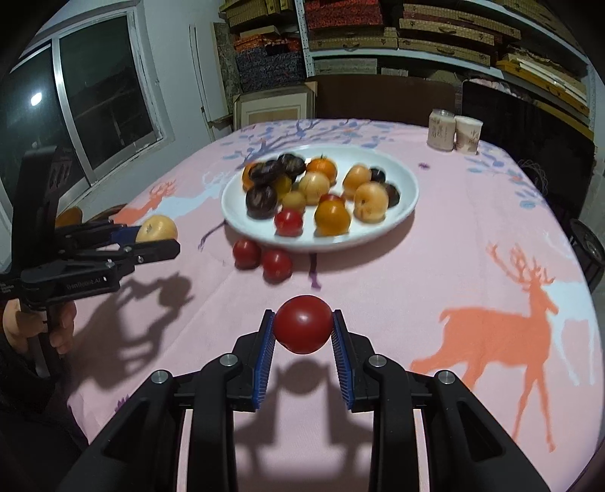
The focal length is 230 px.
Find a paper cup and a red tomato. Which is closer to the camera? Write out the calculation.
Paper cup: at (467, 127), depth ≈ 35.8 cm
Red tomato: at (303, 323), depth ≈ 10.4 cm
Compare the depths: 10.4 < 35.8
Answer: red tomato
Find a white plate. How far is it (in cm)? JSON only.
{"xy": [345, 156], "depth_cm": 36.5}
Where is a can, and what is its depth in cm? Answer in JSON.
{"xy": [442, 123], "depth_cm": 38.0}
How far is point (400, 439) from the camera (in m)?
0.042
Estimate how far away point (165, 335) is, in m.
0.189
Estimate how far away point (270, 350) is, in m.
0.100
